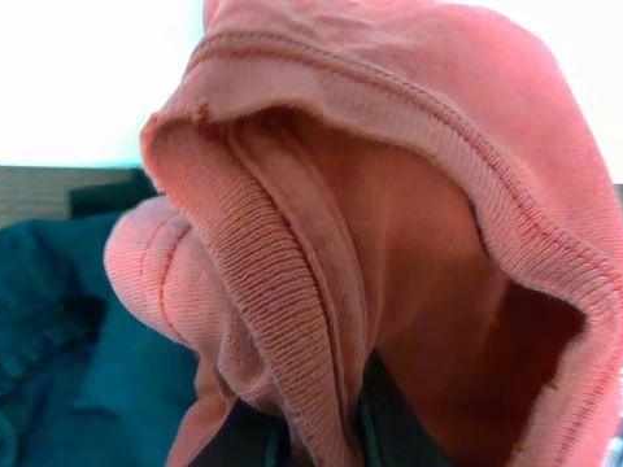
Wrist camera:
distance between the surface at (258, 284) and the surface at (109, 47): 15.2 cm
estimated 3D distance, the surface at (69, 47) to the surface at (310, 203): 15.3 cm
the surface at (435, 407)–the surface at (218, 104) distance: 9.8 cm
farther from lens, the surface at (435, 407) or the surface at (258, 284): the surface at (435, 407)
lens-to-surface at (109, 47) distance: 17.1 cm
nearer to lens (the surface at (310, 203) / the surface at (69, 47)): the surface at (310, 203)
